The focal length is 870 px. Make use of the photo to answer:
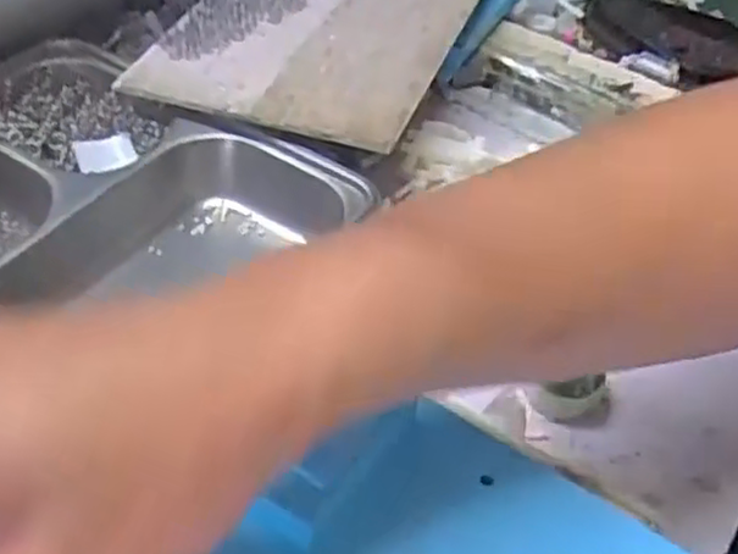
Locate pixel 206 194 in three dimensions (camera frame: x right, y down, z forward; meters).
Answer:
(-0.081, -0.041, 0.430)

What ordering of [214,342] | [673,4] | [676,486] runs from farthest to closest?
[673,4] → [676,486] → [214,342]

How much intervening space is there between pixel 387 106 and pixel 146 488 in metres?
0.29

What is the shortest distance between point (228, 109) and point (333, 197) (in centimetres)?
7.0

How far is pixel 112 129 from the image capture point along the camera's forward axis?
430mm

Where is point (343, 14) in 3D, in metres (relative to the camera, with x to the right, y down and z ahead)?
(-0.014, -0.146, 0.483)

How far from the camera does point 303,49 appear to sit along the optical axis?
1.505 ft

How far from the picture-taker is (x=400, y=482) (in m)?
0.27

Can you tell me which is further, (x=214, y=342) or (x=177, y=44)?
(x=177, y=44)

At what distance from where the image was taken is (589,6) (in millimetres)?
598

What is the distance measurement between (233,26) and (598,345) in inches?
12.36

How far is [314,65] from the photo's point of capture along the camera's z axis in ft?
1.47

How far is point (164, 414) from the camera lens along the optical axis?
0.18 m

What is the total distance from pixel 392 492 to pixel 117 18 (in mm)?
386

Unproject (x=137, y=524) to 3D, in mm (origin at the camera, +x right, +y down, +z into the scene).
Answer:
(-46, 49, 171)

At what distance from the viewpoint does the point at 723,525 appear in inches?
13.84

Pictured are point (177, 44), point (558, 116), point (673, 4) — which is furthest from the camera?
point (673, 4)

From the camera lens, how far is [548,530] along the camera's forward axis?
0.888 ft

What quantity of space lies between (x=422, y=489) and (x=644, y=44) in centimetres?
39.2

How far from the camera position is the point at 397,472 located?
0.27 m

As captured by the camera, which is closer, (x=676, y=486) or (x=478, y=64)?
(x=676, y=486)

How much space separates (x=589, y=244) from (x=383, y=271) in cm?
5.6

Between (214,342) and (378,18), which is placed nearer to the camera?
(214,342)
